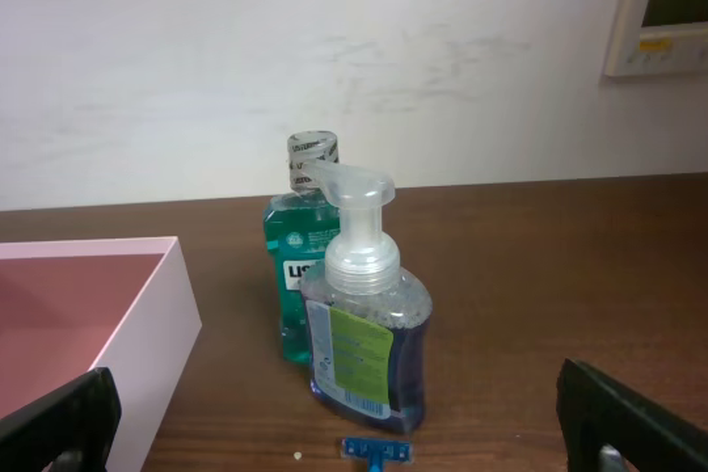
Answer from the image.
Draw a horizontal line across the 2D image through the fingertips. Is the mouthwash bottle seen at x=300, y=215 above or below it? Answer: above
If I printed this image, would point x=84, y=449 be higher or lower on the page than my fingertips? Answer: lower
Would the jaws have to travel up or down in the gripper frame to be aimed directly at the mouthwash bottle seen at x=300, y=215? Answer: down
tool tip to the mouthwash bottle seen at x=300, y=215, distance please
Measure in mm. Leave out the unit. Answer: 182
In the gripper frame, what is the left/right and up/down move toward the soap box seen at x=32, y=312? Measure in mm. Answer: left 264; down 152
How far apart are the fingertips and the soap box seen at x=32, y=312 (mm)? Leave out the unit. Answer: 391
